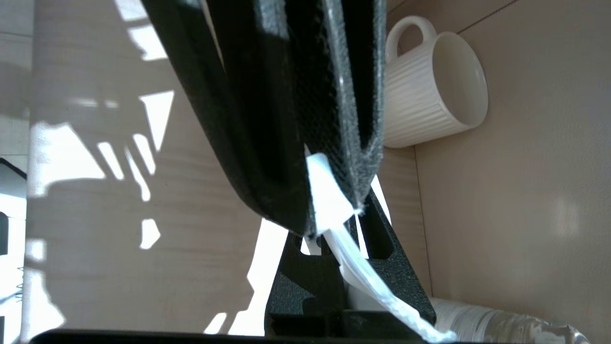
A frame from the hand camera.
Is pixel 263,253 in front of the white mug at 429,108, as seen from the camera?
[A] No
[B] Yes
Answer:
[B] Yes
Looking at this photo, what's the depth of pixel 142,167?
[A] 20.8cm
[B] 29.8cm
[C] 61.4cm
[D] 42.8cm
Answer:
[A] 20.8cm
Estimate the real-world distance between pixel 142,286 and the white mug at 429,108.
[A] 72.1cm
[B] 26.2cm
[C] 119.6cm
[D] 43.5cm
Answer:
[B] 26.2cm
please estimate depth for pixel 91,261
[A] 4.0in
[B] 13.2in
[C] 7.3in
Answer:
[C] 7.3in
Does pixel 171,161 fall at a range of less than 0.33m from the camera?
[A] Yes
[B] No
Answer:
[A] Yes
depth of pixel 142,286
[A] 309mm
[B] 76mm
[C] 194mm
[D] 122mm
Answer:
[C] 194mm
